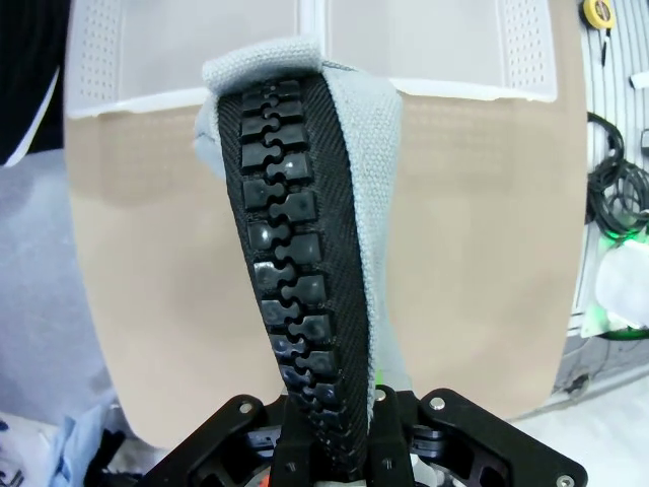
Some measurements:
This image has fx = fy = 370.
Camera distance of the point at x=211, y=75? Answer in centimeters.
7.8 centimeters.
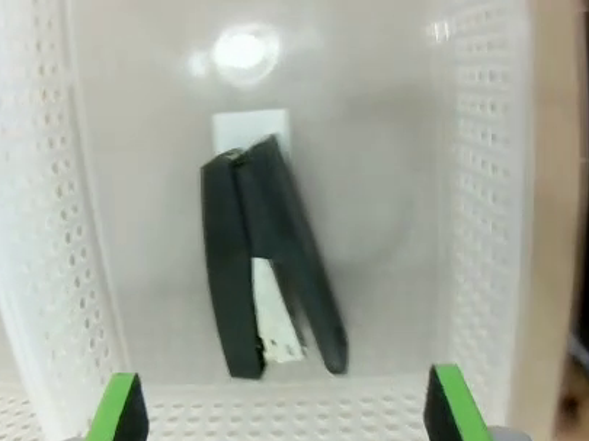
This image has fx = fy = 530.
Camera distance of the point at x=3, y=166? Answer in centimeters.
19.8 centimeters.
